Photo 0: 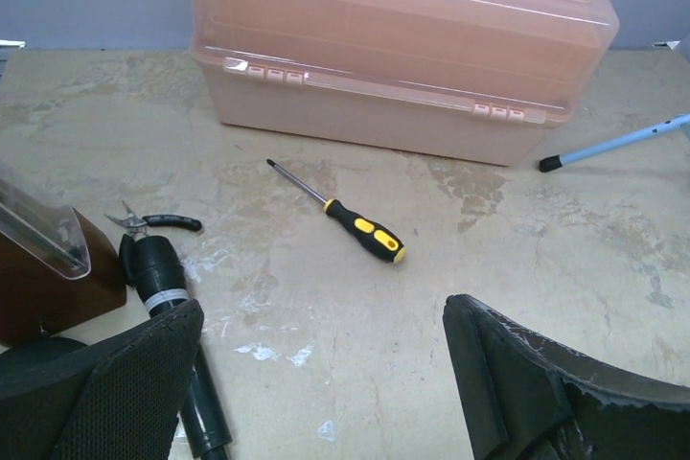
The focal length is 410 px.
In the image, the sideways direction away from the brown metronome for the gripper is right.
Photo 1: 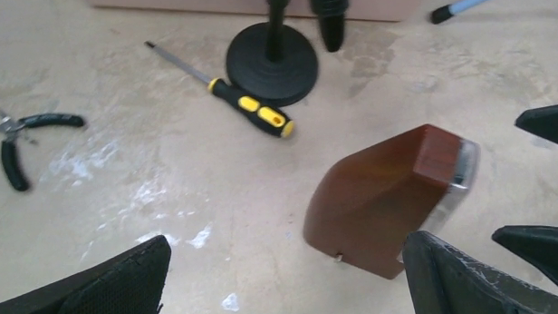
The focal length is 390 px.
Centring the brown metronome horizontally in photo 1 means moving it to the left.
